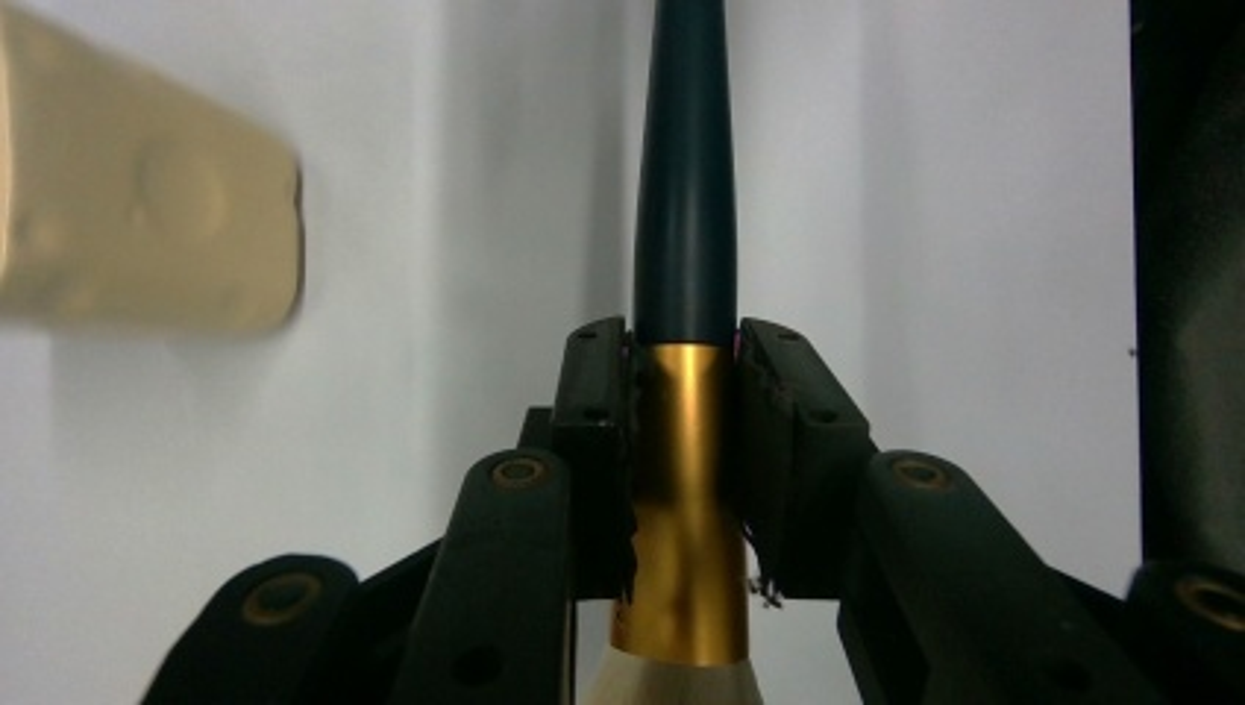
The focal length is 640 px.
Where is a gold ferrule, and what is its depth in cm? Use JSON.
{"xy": [679, 486], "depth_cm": 8.3}
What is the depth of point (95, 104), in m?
0.175
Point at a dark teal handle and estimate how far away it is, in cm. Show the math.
Position in the image: (682, 177)
Endpoints: (641, 173), (732, 173)
Size in pixels = 732 - 641 = 91 px
True size ≈ 1.3 cm
Depth = focal length × true size / size in pixels = 640 × 1.3 / 91 = 9.1 cm
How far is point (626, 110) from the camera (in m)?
0.237
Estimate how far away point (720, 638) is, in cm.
8.2
